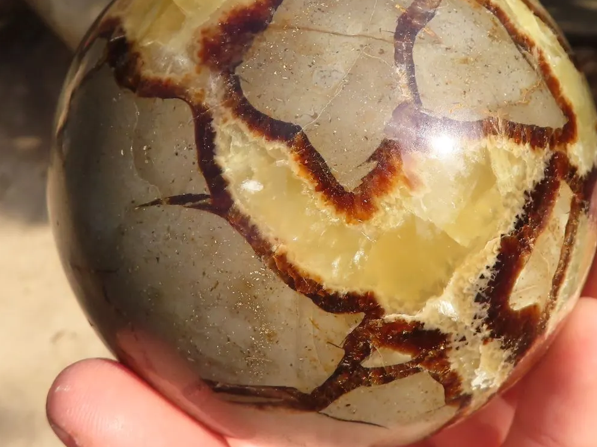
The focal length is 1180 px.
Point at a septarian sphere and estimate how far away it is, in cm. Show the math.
Location: (327, 176)
Opposite edges: (110, 5), (540, 347)
Span in pixels = √((540 − 110)² + (347 − 5)²) = 549 px
True span ≈ 8.7 cm
Distance from the camera = focal length × true span ÷ span in pixels = 1180 × 8.7 ÷ 549 = 18.7 cm
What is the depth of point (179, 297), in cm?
18.3
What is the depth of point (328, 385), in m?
0.186
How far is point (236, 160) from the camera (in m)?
0.181
